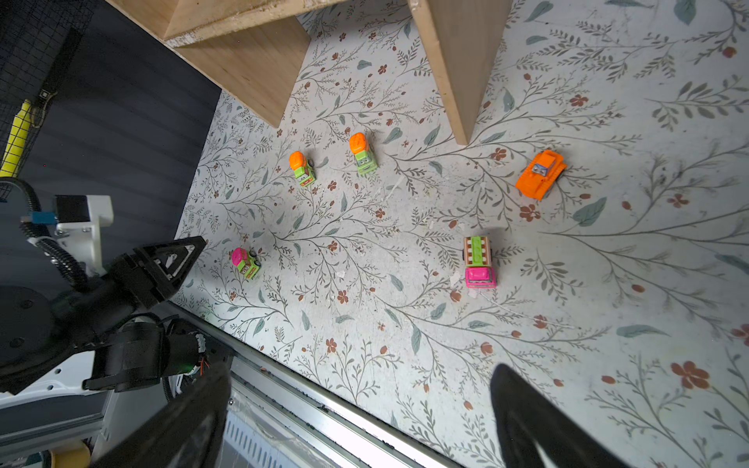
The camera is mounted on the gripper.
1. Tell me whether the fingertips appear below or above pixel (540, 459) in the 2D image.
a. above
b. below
a.
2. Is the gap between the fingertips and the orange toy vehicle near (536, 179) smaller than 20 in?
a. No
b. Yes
b.
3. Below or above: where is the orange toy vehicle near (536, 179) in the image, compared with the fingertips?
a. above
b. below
a.
